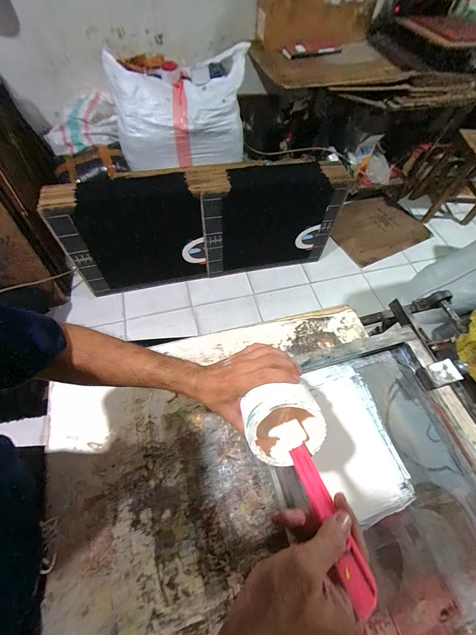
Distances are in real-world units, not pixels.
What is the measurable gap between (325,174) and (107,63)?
3.502 ft

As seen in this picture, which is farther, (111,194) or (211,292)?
(211,292)

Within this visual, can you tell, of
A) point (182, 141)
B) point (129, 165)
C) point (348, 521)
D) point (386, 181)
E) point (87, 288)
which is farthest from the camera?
point (386, 181)

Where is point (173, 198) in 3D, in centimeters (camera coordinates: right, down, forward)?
(-33.0, -60.9, 131.0)

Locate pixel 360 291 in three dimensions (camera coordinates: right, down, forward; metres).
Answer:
(0.823, -0.173, 1.722)

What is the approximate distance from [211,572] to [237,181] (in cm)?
137.7

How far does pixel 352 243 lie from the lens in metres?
1.94

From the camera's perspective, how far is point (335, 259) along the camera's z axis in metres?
1.85

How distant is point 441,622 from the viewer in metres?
0.43

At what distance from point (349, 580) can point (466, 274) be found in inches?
62.24

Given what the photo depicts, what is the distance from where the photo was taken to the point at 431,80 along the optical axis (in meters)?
1.43

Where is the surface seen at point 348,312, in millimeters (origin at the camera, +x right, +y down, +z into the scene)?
(319, -16, 736)

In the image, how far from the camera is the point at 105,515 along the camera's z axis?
0.49m

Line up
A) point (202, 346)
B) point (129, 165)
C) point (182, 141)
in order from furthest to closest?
point (129, 165) > point (182, 141) > point (202, 346)

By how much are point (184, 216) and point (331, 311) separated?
3.237 ft

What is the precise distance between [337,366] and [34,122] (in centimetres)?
226.4

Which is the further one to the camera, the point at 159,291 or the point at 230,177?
the point at 159,291

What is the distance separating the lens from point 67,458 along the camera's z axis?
531 mm

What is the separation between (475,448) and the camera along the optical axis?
1.787 feet

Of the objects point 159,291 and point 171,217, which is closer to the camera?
point 171,217

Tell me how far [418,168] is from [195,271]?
2000 millimetres

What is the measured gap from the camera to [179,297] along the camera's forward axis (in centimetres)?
173.4

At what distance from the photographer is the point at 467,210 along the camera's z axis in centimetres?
208.3
